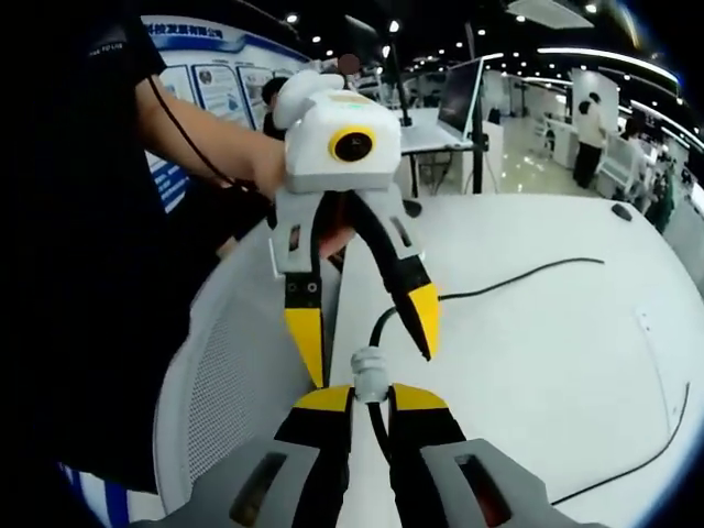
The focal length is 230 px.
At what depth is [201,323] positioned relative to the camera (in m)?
0.212

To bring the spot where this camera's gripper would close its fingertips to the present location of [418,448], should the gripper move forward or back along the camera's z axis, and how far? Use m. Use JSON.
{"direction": "back", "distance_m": 0.070}

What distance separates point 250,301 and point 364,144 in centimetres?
23.9

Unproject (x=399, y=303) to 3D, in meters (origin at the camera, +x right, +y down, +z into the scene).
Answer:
(0.025, 0.020, 0.152)

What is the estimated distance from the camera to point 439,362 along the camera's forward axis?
273 mm

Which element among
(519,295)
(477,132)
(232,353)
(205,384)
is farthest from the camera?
(477,132)

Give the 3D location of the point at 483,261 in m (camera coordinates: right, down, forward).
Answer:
(0.222, -0.021, 0.387)

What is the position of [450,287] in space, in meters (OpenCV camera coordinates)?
(0.143, 0.024, 0.360)

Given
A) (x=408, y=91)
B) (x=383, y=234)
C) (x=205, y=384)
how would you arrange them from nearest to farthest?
(x=383, y=234) → (x=205, y=384) → (x=408, y=91)

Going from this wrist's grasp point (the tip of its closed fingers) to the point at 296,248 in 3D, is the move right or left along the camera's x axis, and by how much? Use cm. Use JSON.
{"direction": "left", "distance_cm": 4.5}

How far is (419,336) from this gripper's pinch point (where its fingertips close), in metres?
0.043

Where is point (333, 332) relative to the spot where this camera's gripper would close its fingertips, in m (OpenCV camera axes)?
(-0.049, 0.032, 0.230)

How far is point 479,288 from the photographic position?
0.346 metres

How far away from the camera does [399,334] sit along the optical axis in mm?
316

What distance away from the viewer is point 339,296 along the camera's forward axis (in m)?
0.412

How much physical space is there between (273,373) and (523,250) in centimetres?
48.5

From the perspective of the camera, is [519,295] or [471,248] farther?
[471,248]

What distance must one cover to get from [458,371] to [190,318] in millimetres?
325

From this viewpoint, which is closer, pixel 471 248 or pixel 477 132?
pixel 471 248

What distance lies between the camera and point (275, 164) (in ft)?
0.607

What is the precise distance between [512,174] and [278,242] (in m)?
3.322

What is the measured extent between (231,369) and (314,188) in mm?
215

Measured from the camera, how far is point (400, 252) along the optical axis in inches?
6.05

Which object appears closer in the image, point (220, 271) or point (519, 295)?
point (220, 271)

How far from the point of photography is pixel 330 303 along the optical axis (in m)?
0.393

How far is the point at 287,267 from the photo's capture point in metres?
0.135

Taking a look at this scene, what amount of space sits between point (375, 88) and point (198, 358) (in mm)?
4537
